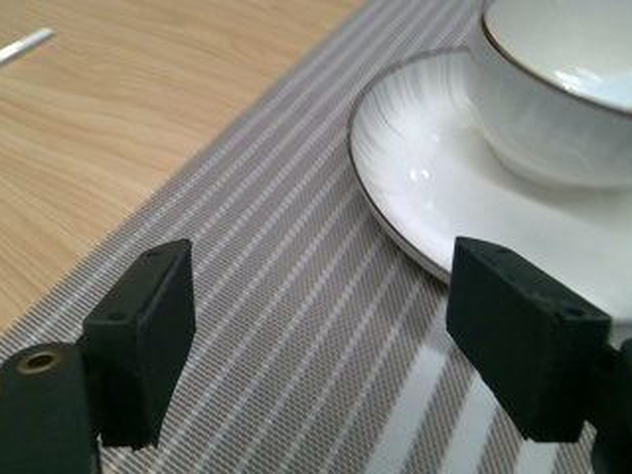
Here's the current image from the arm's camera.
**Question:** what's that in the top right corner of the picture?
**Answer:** it's a white bowl with a dark brown rim.

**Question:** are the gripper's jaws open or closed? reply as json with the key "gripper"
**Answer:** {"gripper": "open"}

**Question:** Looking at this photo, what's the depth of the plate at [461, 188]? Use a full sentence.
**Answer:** Along the camera's viewing axis, the plate at [461, 188] is 22.8 centimetres out.

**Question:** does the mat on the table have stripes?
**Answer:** yes, it does

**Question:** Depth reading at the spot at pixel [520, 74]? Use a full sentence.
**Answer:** The spot at pixel [520, 74] is at a depth of 17.5 centimetres.

